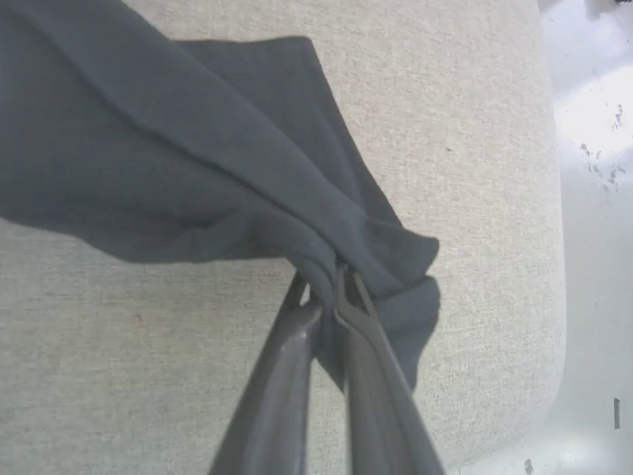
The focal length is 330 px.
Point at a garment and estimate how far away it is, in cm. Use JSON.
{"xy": [150, 145], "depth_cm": 13.5}
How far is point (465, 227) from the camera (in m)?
0.203
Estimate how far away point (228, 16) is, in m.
0.160
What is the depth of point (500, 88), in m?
0.226
